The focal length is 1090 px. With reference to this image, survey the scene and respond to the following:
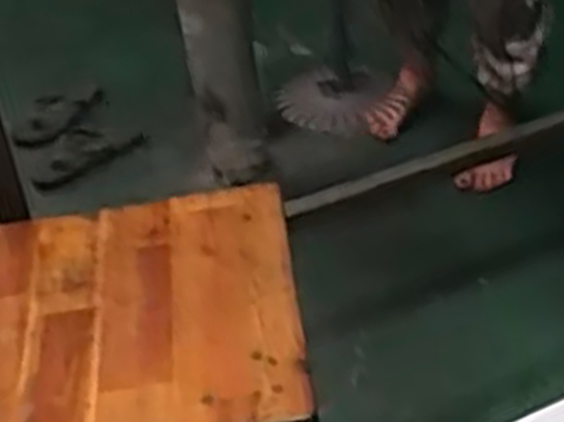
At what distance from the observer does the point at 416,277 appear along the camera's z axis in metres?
1.834

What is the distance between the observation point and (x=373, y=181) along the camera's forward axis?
1548mm

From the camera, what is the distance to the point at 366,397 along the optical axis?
1.788 metres

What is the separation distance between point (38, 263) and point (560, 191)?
1.120 m

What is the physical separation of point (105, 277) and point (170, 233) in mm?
72

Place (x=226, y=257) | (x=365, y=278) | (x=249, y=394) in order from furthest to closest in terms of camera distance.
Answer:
(x=365, y=278) → (x=226, y=257) → (x=249, y=394)

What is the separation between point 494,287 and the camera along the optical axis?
1.830 m

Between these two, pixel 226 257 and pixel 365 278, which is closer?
pixel 226 257

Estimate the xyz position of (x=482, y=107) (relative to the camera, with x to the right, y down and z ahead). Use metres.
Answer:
(0.394, -0.202, 2.099)

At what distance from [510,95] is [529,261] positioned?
1.195ft

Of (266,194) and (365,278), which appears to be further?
(365,278)

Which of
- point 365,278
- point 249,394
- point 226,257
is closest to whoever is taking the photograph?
point 249,394

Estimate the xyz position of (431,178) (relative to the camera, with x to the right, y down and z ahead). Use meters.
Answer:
(0.263, -0.057, 1.885)

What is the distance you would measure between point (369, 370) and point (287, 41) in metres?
0.804

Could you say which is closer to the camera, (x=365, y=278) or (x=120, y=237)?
(x=120, y=237)

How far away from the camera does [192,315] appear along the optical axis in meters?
0.918

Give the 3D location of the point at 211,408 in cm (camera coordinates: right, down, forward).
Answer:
(-5.2, 14.7, 83.4)

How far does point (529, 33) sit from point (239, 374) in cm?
132.9

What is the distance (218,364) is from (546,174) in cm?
114.2

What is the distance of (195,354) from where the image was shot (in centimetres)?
87.8

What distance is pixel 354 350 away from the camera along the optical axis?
1.794m

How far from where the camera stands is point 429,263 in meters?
1.846

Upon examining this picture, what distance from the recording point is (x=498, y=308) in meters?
1.823
